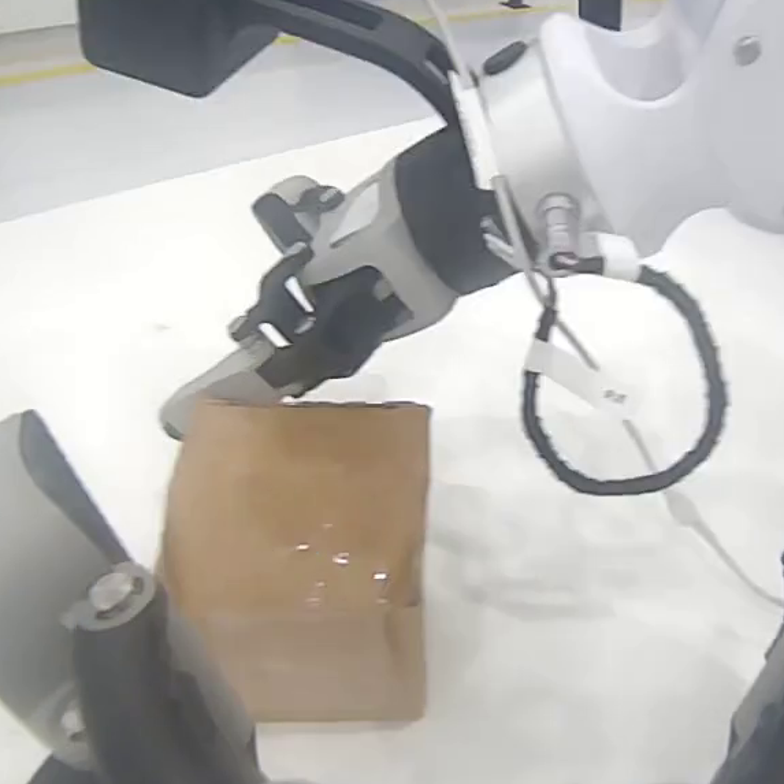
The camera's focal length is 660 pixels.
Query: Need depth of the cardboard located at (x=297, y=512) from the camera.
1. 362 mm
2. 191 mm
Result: 2. 191 mm
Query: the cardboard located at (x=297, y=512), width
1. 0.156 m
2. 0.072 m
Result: 2. 0.072 m
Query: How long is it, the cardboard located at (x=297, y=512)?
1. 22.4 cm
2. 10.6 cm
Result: 2. 10.6 cm
